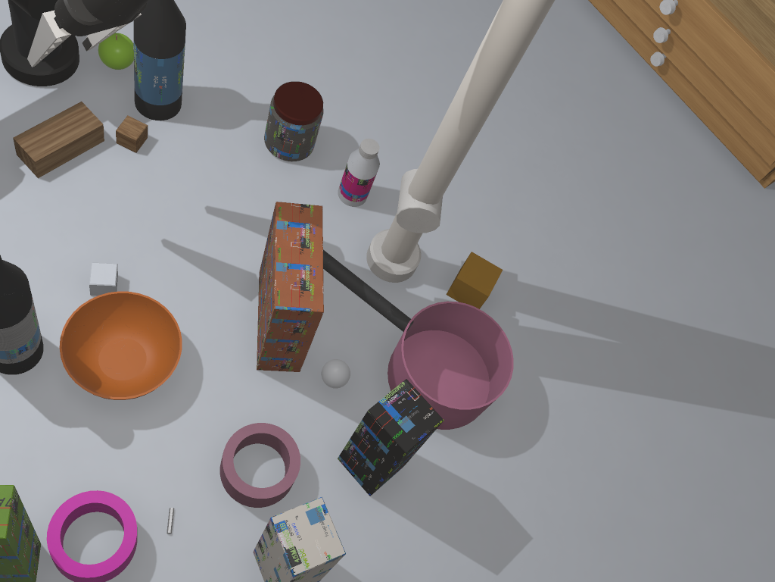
<question>How far off is the cube at pixel (103, 278) from whoever took this picture? I need it in meters.</question>
<answer>1.29</answer>
<question>How much distance separates the camera from the jar at pixel (294, 121)? I need it in meters.</question>
<answer>1.41</answer>
<question>In this picture, how far from the camera is pixel (93, 39)? I need it in meters.</question>
<answer>1.13</answer>
<question>So how far is the cube at pixel (103, 278) from pixel (466, 420)? I need it in meters.</question>
<answer>0.57</answer>
<question>Give the depth of pixel (79, 40) relative to the camera. I need it in meters.</question>
<answer>1.52</answer>
<question>Tell me which of the box at pixel (299, 545) and the bowl at pixel (120, 345) is more distant from the lens.</question>
<answer>bowl</answer>
<question>Depth estimate for pixel (466, 420), please. I need it in meters.</question>
<answer>1.33</answer>
<question>Estimate the distance from the camera to pixel (121, 135). I need it in meters.</question>
<answer>1.42</answer>
